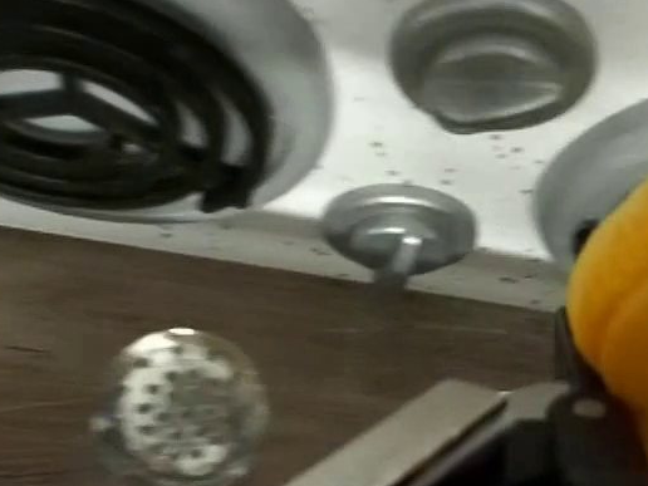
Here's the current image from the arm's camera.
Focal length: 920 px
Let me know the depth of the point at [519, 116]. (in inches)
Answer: Roughly 9.5 in from the viewpoint.
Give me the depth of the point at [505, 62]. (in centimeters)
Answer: The camera is 22.6 cm from the point at [505, 62].
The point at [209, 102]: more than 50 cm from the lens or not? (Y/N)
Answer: N
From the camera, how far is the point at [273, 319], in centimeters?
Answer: It's roughly 35.2 cm from the lens.
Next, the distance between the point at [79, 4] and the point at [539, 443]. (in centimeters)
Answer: Looks like 15.5 cm.
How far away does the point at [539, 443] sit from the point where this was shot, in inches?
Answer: Depth: 4.6 in.
